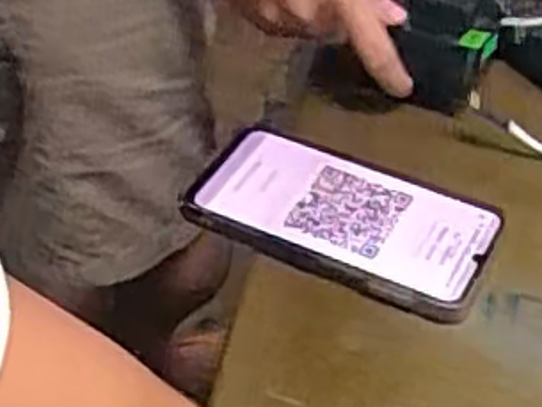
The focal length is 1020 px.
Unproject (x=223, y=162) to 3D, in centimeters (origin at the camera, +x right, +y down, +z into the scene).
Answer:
(-2.5, -2.2, 55.3)

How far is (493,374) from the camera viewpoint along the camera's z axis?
1.537ft

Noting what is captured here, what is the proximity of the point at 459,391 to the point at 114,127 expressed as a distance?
296 mm

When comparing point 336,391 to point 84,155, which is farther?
point 84,155

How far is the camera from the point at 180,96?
67.7cm

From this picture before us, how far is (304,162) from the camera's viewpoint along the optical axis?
55.9 centimetres

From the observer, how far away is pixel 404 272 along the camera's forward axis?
499 mm

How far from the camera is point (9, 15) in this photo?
0.598 meters

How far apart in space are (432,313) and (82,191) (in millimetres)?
268

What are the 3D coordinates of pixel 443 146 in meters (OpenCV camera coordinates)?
(0.101, -0.034, 0.598)

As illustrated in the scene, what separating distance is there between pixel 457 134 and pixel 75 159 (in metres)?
0.235

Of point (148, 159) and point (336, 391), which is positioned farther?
point (148, 159)

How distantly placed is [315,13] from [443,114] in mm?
94

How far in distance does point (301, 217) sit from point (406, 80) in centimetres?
12.1

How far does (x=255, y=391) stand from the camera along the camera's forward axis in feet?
1.509

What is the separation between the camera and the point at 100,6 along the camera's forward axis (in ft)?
1.969

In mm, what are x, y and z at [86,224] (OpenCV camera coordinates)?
(-119, 14, 677)

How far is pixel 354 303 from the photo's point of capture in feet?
1.639

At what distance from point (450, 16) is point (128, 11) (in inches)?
7.58

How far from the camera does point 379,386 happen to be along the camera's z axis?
46.2cm
